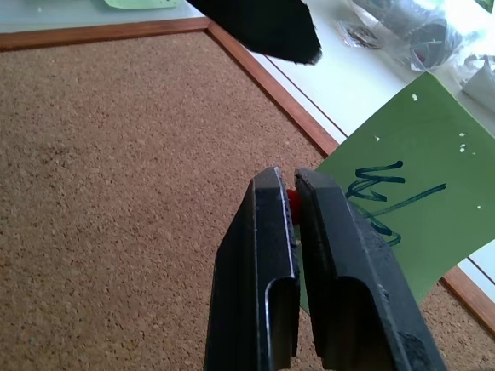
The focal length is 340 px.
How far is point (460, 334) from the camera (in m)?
0.173
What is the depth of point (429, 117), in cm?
10.7
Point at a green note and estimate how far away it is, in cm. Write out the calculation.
Pixel: (415, 209)
Opposite edges: (376, 112), (480, 247)
Apparent size = √((480 - 376)² + (247 - 112)²) = 170 px
Physical size ≈ 5.3 cm
Distance from the camera = focal length × physical size / apparent size = 340 × 5.3 / 170 = 10.6 cm
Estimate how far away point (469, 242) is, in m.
0.102
